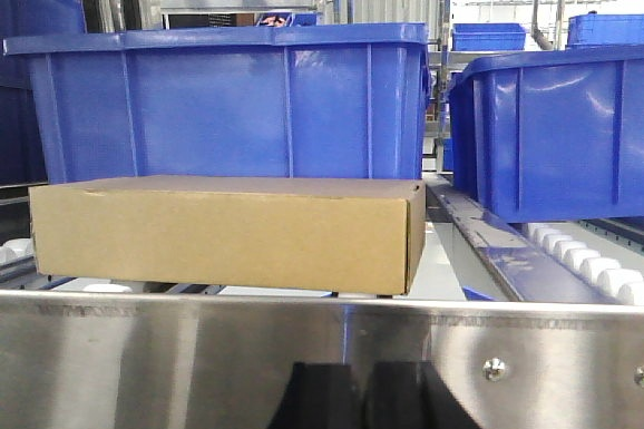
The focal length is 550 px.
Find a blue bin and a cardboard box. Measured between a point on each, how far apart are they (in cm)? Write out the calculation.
Blue bin: at (593, 133), depth ≈ 58.1 cm
Cardboard box: at (335, 234), depth ≈ 32.5 cm
Difference in the image plane ≈ 28.4 cm
Depth difference = 58.1 - 32.5 = 25.6 cm
Total distance = √(difference in the image plane² + depth difference²) = √(28.4² + 25.6²) = 38.2 cm
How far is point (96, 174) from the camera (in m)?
0.520
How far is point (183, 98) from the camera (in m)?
0.493
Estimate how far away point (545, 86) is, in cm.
57.2
